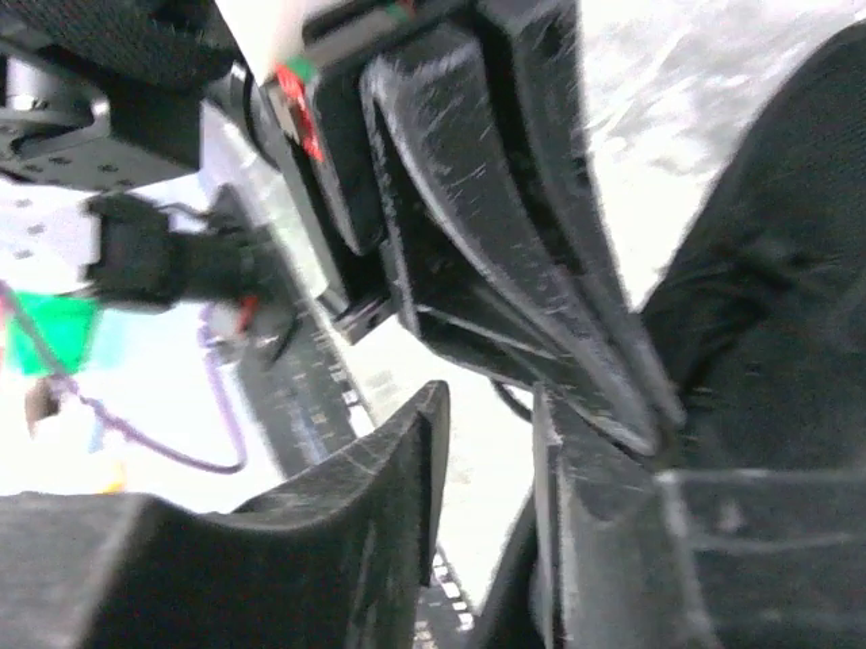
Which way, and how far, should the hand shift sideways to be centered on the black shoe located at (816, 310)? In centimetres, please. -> 9.8cm right
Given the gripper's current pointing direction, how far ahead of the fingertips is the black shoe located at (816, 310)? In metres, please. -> 0.036m
